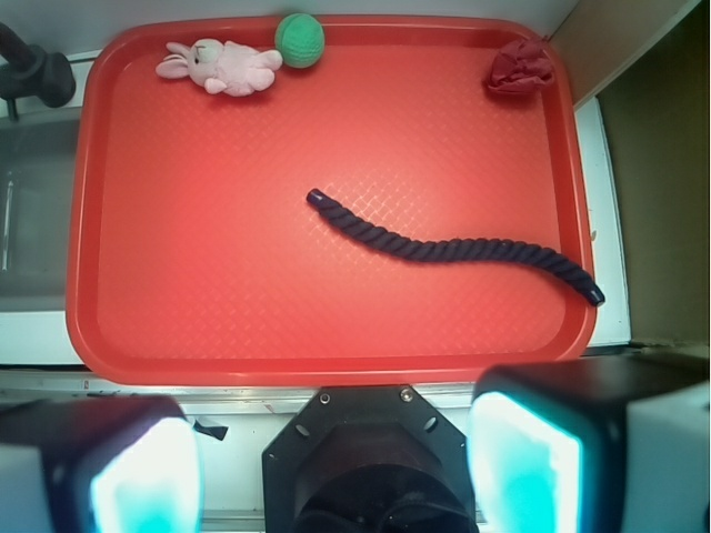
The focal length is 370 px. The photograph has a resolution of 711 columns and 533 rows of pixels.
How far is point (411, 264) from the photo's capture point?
0.294 metres

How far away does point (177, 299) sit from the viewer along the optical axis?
0.285 m

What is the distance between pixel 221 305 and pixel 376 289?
0.122m

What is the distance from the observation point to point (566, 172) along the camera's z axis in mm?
295

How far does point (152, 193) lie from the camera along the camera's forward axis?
292 mm

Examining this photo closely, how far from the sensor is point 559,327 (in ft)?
0.961

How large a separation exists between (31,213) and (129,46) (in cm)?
16.7

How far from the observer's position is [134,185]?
292 millimetres

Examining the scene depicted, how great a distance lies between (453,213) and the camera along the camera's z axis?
0.298 m

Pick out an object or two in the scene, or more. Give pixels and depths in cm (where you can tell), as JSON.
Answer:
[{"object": "rope", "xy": [454, 251]}, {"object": "tray", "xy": [223, 255], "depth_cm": 28.9}]

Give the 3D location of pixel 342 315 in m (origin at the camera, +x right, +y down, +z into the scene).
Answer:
(0.004, 0.034, 0.288)

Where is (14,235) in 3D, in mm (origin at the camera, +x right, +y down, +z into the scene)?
(-282, -31, 297)

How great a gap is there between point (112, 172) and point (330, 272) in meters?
0.197

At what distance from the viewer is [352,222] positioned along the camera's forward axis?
0.288m

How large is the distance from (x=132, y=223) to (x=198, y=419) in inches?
6.45
